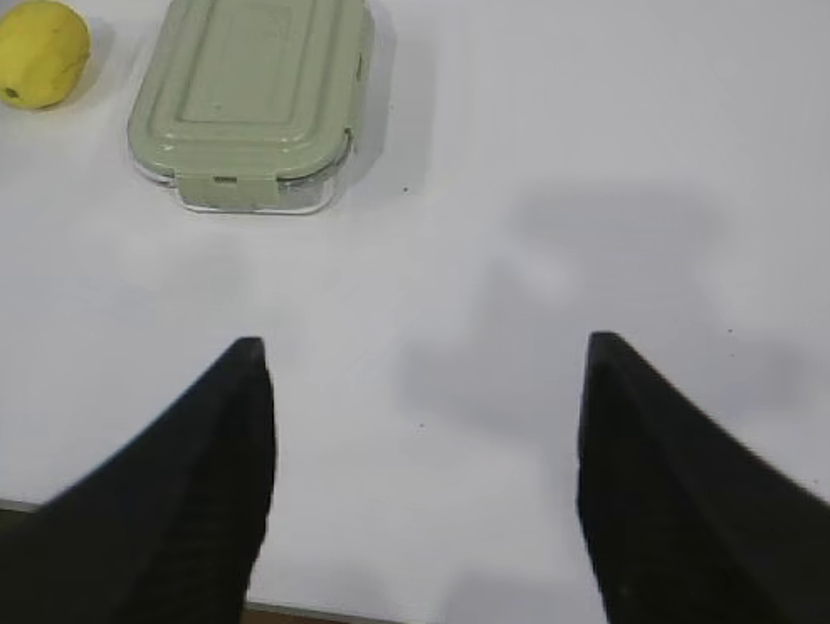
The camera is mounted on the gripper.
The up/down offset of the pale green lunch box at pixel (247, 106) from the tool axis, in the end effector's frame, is 1.5 inches down.
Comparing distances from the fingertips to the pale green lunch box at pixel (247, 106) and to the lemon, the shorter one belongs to the pale green lunch box.
